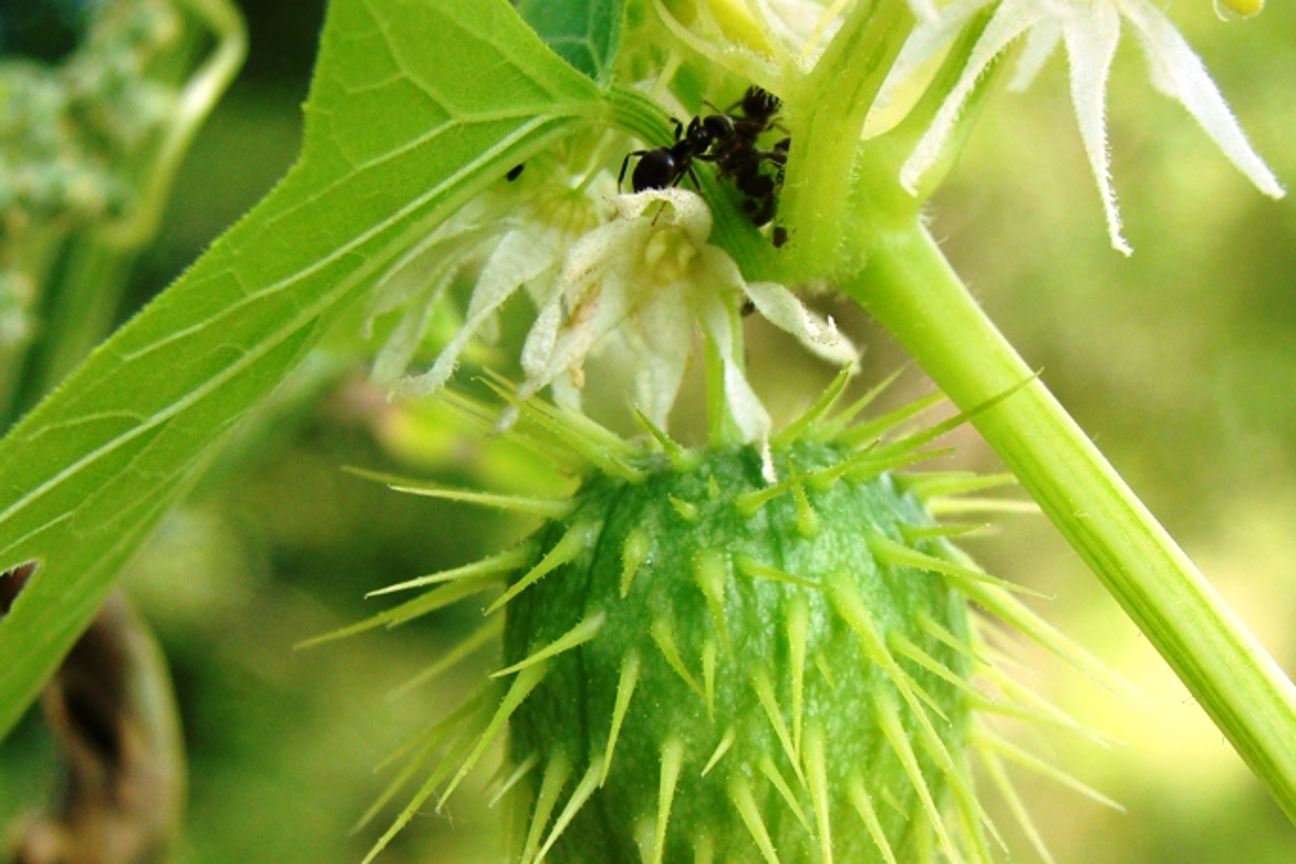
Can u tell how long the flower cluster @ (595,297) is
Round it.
~0.02 meters
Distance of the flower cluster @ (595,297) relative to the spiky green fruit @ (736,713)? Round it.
~0.02 meters
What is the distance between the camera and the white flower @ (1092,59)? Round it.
~0.10 meters
